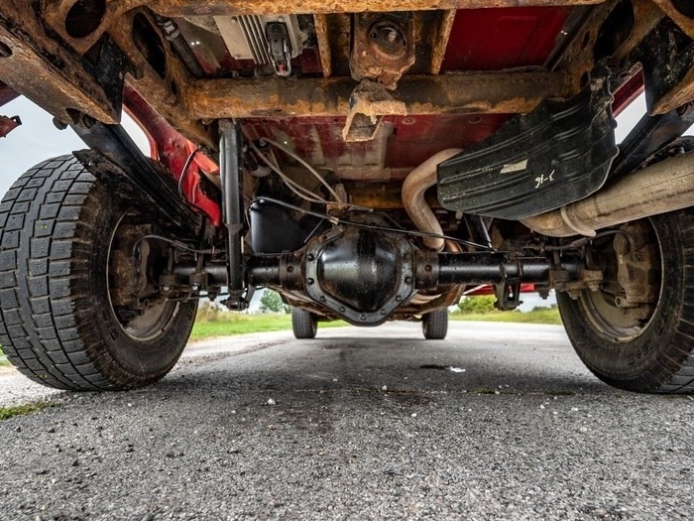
Input: Quick check: width of the differential cover in meters? No need to be exact. Number only.
Output: 0.3
Input: Tell me the distance from the viewpoint to the shock absorber. Use meters. No need to be exact. Number only.
Output: 1.3
Input: width check, the black heat shield vs 0.1 m: is it wider
Output: Yep.
Input: I'd like to know the distance between the shock absorber at pixel <232, 209> and the black heat shield at pixel <533, 160>. Use meters. No need to be exact. Number only.
Output: 0.8
